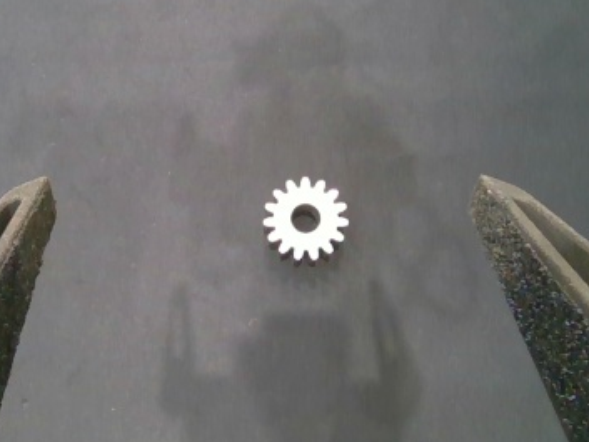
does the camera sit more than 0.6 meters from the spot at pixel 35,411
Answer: no
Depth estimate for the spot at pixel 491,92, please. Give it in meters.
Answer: It's 0.319 meters away.
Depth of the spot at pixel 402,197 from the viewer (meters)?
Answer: Maybe 0.307 meters.
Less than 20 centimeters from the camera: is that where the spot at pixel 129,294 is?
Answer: no
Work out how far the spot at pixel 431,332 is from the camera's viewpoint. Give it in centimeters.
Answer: I'd say 29.6 centimeters.
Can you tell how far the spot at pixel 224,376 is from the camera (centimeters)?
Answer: Looks like 28.6 centimeters.
